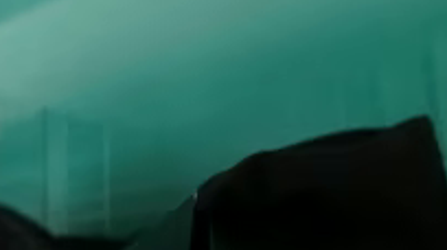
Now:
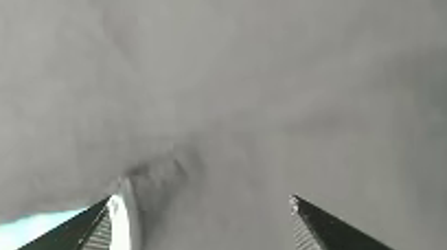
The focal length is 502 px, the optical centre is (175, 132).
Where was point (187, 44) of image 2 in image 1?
out of view
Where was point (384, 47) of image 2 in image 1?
out of view
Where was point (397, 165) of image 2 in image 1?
out of view
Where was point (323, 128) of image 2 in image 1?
out of view
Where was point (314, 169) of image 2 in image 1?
out of view
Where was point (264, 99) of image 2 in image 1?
out of view
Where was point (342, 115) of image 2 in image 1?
out of view
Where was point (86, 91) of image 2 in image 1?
out of view
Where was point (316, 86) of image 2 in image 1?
out of view
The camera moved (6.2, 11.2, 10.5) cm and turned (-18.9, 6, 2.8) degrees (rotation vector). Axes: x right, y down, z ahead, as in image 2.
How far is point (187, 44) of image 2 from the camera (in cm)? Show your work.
Match in image 1: out of view, so can't triangulate
Depth ≈ 30.8 cm
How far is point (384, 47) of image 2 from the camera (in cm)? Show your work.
Match in image 1: out of view, so can't triangulate
Depth ≈ 26.2 cm
